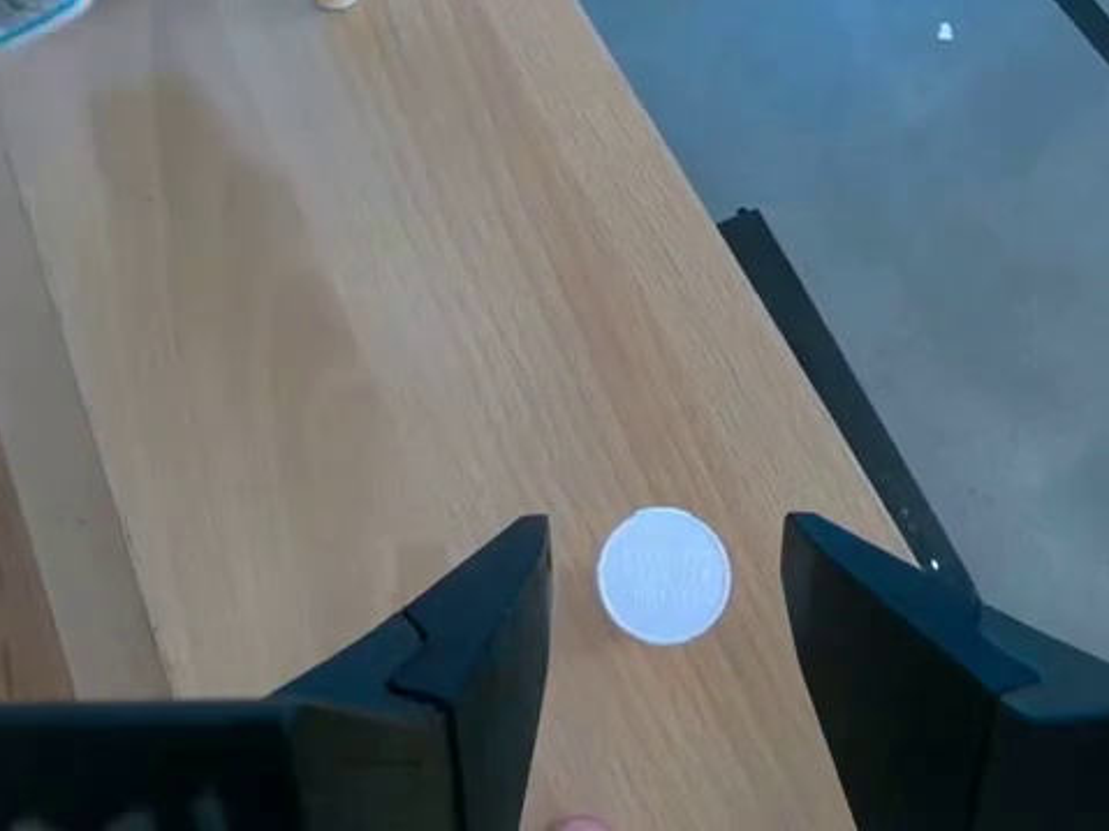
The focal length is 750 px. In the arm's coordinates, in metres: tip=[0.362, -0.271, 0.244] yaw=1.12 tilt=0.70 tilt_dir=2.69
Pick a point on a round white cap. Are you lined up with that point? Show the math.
Round white cap: at (665, 572)
Where the gripper would land if lowered straight down: (665, 579)
Error right in the picture ≈ 0.000 m
Error up in the picture ≈ 0.001 m
Picture right, in the arm's axes = (cos(yaw), sin(yaw)) = (cos(1.12), sin(1.12)) = (0.436, 0.900)
Picture up, in the arm's axes = (-sin(yaw), cos(yaw)) = (-0.900, 0.436)
Move = error right × picture right + error up × picture up = 0.000 × (0.436, 0.900) + 0.001 × (-0.900, 0.436) = (-0.001, 0.000) m
Target = tip + move = (0.362, -0.271) + (-0.001, 0.000) = (0.361, -0.271) m
Length of the move = √((-0.001)² + 0.000²) = 0.001 m
Lined up (within 0.02 m)? 0.001 < 0.02, so yes
